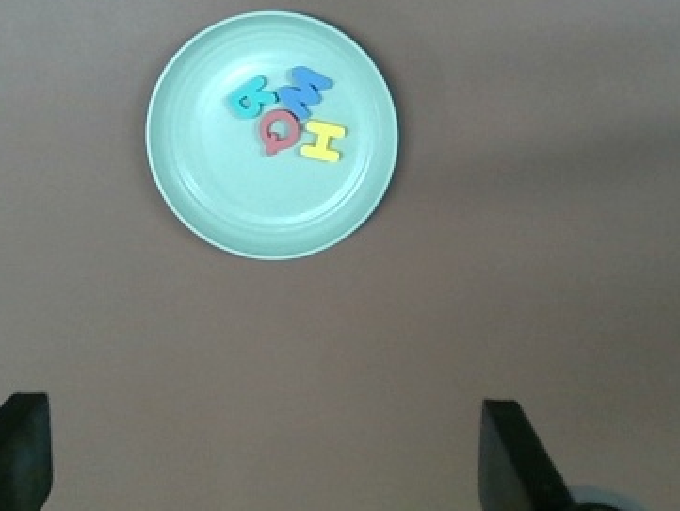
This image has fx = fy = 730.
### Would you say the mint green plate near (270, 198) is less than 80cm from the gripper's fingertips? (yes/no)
yes

